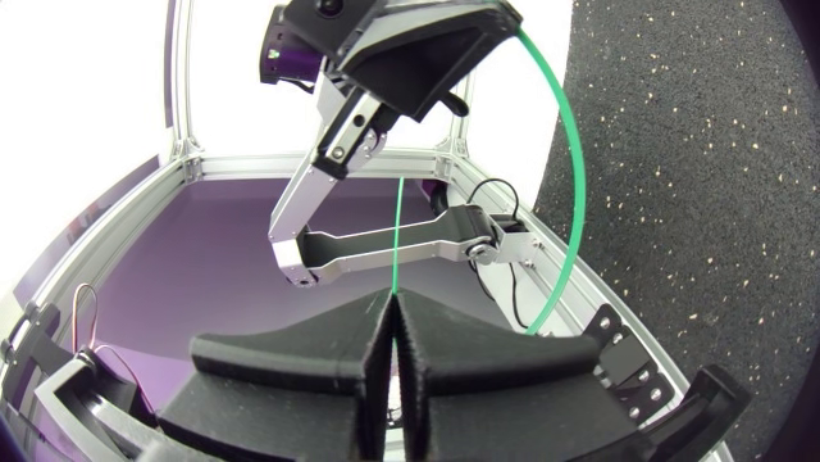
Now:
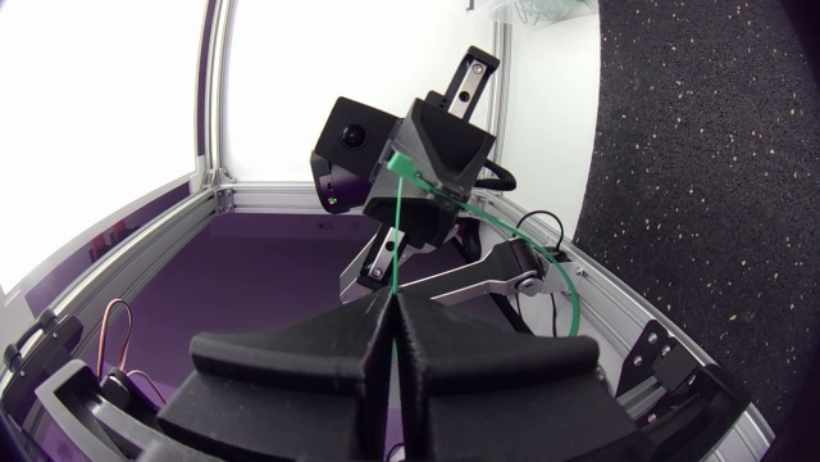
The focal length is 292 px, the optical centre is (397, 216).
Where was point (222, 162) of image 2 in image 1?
[190, 131]
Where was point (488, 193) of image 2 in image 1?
[454, 155]
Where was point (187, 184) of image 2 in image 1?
[156, 157]
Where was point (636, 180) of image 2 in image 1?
[599, 154]
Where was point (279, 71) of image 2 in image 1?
[243, 38]
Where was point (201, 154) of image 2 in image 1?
[169, 126]
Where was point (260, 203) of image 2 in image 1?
[228, 169]
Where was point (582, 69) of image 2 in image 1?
[551, 34]
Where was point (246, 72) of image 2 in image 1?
[211, 42]
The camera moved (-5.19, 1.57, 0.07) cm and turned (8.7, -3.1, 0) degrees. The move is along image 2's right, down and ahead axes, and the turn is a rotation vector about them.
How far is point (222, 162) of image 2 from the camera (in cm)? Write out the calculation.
In image 1: (190, 131)
Lens distortion: too large to triangulate
Estimated depth ≈ 67.0 cm
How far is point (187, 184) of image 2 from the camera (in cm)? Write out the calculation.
In image 1: (156, 157)
Lens distortion: too large to triangulate
Estimated depth ≈ 56.5 cm
